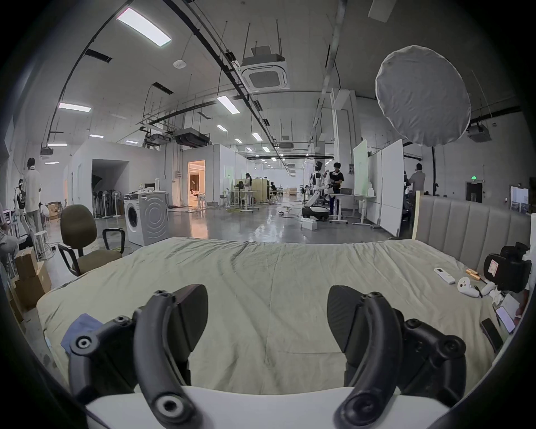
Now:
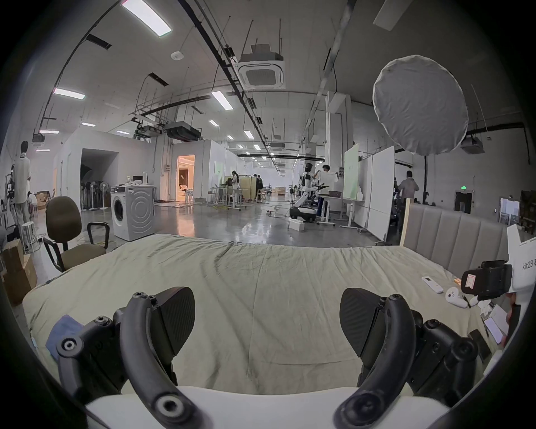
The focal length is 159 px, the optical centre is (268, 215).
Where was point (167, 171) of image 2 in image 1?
[178, 177]
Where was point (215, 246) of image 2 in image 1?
[230, 246]
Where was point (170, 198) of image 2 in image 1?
[183, 203]
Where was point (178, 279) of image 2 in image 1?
[196, 278]
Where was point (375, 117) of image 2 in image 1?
[380, 111]
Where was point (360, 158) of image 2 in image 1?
[369, 154]
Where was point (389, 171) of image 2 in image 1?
[398, 164]
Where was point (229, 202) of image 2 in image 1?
[242, 205]
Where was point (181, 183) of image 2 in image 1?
[192, 189]
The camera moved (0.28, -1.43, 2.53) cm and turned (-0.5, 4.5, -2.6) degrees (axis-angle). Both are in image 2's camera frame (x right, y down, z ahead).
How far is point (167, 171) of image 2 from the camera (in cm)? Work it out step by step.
In image 1: (178, 177)
Lens distortion: too large to triangulate
Estimated depth ≈ 633.5 cm
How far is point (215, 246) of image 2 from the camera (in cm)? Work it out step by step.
In image 1: (230, 246)
Lens distortion: small
Corrected for the turn = (230, 246) rotated by (0.5, -4.5, 2.6) degrees = (215, 243)
Parallax in y = 243 − 246 = -3 px, too small to triangulate
Estimated depth ≈ 90.1 cm
